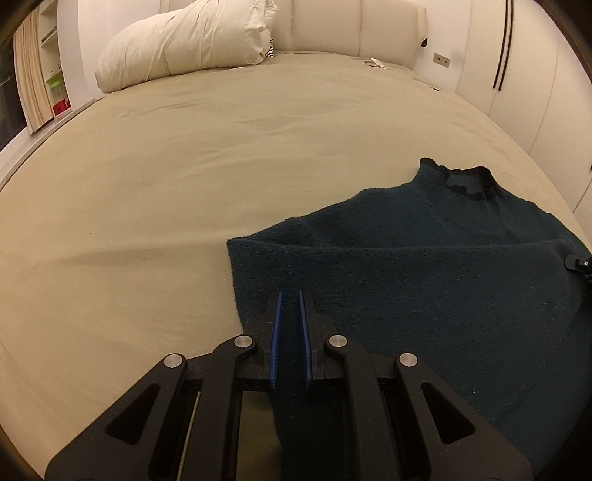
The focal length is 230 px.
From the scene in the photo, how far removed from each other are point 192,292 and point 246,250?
46 millimetres

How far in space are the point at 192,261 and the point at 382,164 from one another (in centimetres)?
23.0

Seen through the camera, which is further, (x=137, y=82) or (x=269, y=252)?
(x=137, y=82)

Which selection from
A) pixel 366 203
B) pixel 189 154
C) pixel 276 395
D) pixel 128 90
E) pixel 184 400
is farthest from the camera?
pixel 128 90

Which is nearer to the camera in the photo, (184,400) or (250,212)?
(184,400)

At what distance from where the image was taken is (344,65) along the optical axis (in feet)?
2.671

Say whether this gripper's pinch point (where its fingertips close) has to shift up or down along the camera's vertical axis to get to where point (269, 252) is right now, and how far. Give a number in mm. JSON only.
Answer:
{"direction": "up", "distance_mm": 27}

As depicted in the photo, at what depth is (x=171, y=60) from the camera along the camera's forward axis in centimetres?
62.7

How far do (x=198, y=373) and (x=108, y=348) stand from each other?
103mm

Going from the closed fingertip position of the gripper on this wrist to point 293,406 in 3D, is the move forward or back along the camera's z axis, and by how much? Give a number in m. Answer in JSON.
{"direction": "back", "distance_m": 0.035}

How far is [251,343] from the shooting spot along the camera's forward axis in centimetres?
7.7

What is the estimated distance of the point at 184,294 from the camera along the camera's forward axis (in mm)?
138

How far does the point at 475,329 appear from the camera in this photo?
114mm

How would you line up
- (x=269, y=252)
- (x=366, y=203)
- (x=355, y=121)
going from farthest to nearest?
(x=355, y=121), (x=366, y=203), (x=269, y=252)

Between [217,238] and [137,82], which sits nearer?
[217,238]

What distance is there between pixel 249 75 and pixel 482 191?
2.266 ft

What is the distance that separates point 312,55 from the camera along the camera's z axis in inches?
38.89

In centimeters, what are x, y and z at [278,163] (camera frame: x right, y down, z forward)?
(-1.1, -8.2, 23.5)

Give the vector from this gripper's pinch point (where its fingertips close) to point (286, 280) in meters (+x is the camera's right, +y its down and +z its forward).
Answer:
(-0.001, -0.010, 0.006)

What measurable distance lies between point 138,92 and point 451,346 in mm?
1014

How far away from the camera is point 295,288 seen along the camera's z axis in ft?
0.436

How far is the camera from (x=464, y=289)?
5.49 inches

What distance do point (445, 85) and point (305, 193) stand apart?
225.5cm

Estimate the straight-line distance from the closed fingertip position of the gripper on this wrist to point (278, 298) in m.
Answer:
0.020

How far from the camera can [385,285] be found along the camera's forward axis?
13.7 cm

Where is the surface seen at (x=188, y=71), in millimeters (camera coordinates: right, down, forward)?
(-422, -711, 705)

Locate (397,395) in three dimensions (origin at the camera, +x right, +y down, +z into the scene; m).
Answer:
(0.037, 0.053, 0.058)
